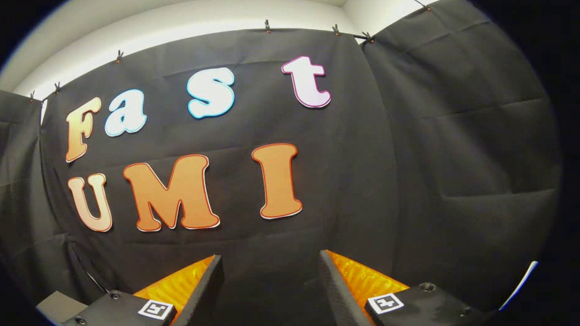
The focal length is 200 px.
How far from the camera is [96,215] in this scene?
588 mm

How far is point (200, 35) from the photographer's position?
2.389 feet

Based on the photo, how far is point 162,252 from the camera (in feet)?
2.12

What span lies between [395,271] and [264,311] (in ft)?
2.25

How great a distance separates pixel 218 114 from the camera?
0.72 meters

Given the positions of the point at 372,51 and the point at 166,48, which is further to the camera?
the point at 372,51

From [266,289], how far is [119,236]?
0.73 meters

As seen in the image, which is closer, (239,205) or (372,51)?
(239,205)

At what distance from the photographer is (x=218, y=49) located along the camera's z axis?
74.1cm

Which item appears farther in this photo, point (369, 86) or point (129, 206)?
point (369, 86)

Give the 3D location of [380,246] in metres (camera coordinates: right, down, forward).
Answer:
(0.440, 0.438, 0.815)

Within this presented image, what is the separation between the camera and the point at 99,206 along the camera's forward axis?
0.59m

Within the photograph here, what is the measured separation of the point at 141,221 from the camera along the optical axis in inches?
25.02

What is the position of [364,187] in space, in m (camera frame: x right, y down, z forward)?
(0.317, 0.112, 0.816)

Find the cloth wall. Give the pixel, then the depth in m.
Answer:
(424,150), 0.747 m

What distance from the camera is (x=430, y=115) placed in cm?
71.6

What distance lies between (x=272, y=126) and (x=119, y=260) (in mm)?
1037

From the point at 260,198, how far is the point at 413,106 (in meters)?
0.82
